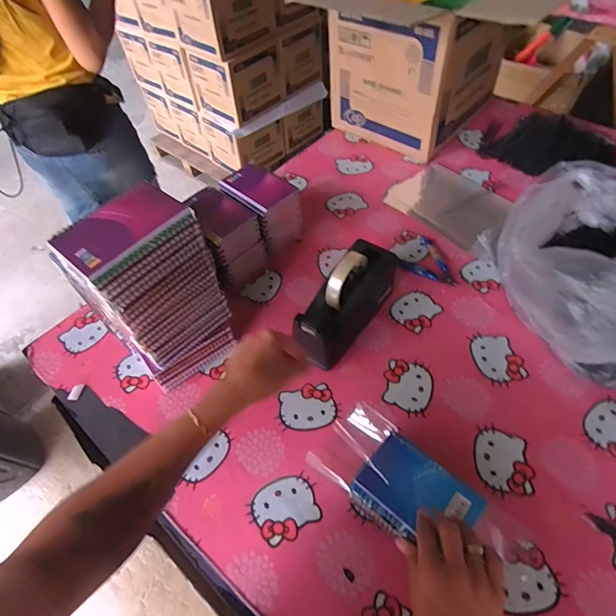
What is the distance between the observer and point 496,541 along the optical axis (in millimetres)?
484

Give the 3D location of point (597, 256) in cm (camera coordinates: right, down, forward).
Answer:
(39.1, -6.9, 56.4)

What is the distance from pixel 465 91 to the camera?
0.957 metres

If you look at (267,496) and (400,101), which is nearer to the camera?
(267,496)

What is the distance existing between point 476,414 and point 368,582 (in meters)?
0.266

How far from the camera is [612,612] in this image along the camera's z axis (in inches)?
17.99

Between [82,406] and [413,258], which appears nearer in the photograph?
[82,406]

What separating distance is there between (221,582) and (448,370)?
42.4cm

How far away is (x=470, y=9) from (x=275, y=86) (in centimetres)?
163.1

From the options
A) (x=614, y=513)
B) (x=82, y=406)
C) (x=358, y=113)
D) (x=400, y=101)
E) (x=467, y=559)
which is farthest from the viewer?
(x=358, y=113)

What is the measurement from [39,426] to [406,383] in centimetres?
170.0

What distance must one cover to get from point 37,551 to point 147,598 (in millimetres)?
1195

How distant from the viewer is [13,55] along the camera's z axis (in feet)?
3.479

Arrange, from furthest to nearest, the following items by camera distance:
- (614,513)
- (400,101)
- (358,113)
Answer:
(358,113), (400,101), (614,513)

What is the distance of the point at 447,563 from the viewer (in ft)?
1.324

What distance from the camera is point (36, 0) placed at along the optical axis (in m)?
0.969

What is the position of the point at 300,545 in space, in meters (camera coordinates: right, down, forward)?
(-0.010, 0.295, 0.518)

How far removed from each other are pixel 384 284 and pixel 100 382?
49.6 cm

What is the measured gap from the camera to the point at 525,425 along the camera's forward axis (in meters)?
0.589

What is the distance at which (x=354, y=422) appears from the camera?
0.609m

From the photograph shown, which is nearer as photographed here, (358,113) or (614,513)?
(614,513)

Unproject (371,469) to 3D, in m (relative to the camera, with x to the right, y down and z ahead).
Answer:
(0.079, 0.200, 0.518)

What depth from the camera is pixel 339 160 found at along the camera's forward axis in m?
1.014
